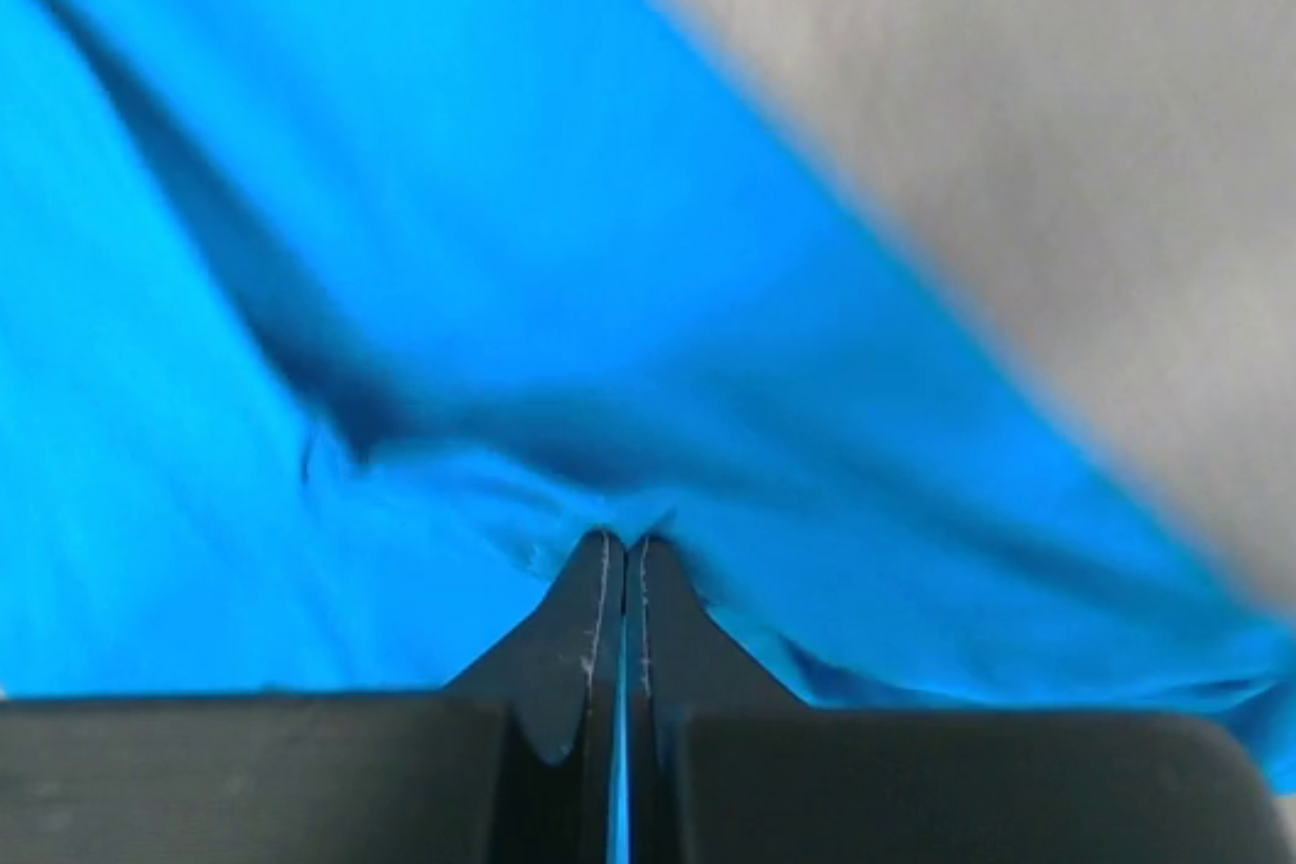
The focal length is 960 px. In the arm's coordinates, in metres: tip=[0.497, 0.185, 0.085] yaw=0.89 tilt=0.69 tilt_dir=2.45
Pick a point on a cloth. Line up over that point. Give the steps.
Cloth: at (327, 258)
Going straight down, the gripper lands at: (629, 472)
Offset right in the picture ≈ -0.064 m
Offset up in the picture ≈ 0.046 m
Picture right, in the arm's axes = (cos(yaw), sin(yaw)) = (cos(0.89), sin(0.89)) = (0.629, 0.777)
Picture up, in the arm's axes = (-sin(yaw), cos(yaw)) = (-0.777, 0.629)
Move = offset right × picture right + offset up × picture up = -0.064 × (0.629, 0.777) + 0.046 × (-0.777, 0.629) = (-0.076, -0.021) m
New position = tip + move = (0.497, 0.185) + (-0.076, -0.021) = (0.421, 0.164) m
Distance to move = √((-0.076)² + (-0.021)²) = 0.079 m
Lined up before moving (within 0.02 m)? 0.079 ≥ 0.02, so no
